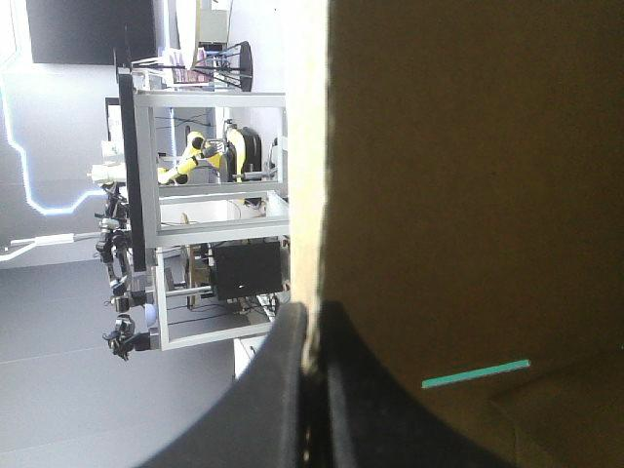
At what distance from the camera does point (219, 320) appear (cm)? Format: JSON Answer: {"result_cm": 145.9}
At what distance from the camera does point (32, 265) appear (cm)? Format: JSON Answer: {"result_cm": 200.0}
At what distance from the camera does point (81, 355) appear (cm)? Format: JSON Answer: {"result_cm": 159.7}
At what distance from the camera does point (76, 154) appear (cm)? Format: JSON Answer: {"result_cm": 235.8}
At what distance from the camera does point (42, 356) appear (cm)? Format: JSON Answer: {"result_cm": 157.0}
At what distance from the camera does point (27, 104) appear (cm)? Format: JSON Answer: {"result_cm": 228.3}
